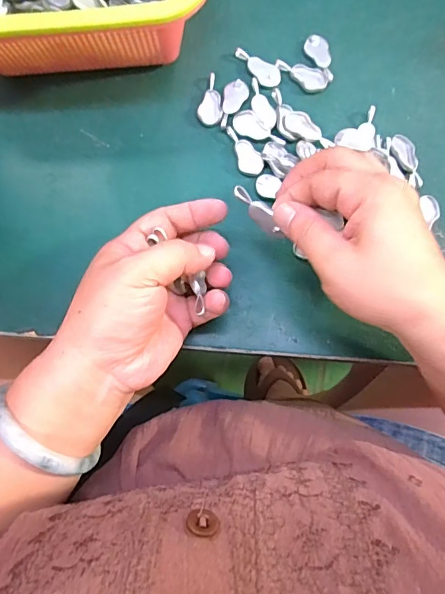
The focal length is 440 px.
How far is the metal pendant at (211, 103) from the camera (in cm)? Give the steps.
Edge pixels: (215, 74), (198, 119)
Actual span ~ 3.6 cm
Span in pixels = sqrt((215 - 198)**2 + (119 - 74)**2) = 48 px
Distance from the camera = focal length * actual span / span in pixels = 440 * 3.6 / 48 = 33.0 cm
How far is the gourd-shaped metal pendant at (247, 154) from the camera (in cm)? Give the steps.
Edge pixels: (230, 126), (245, 175)
Actual span ~ 3.8 cm
Span in pixels = sqrt((245 - 230)**2 + (175 - 126)**2) = 51 px
Distance from the camera = focal length * actual span / span in pixels = 440 * 3.8 / 51 = 32.8 cm
